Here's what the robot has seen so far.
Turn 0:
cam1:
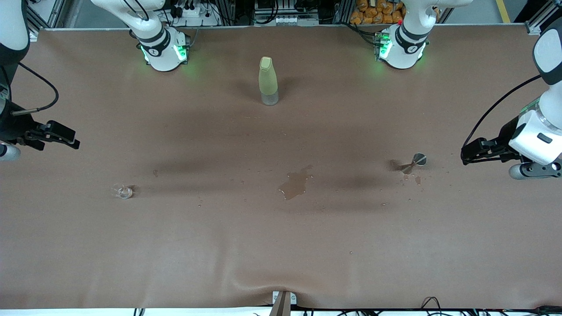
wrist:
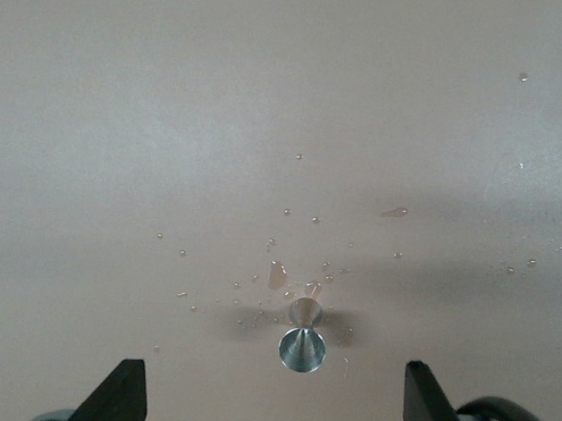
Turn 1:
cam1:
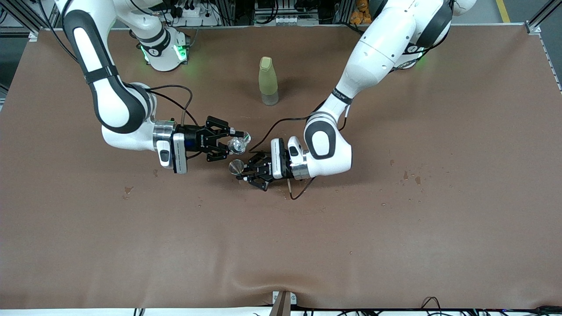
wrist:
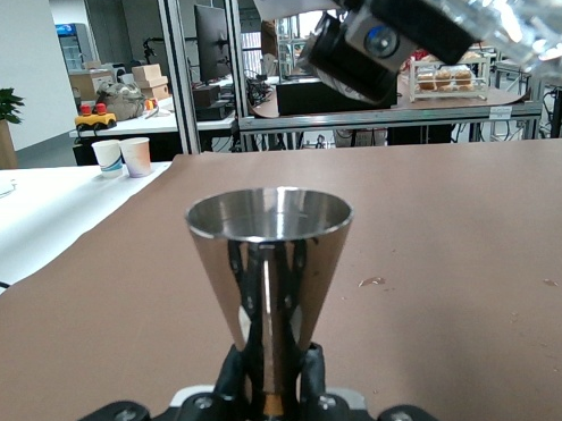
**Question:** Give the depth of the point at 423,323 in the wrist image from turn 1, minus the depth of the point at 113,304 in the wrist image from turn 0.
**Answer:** -12.6 cm

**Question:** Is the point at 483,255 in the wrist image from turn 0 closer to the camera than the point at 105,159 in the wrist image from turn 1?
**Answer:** yes

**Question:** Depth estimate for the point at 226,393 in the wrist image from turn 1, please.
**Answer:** 12.7 cm

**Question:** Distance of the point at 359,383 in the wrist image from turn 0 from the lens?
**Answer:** 55.7 cm

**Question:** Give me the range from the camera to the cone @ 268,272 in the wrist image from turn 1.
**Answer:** 11.0 cm

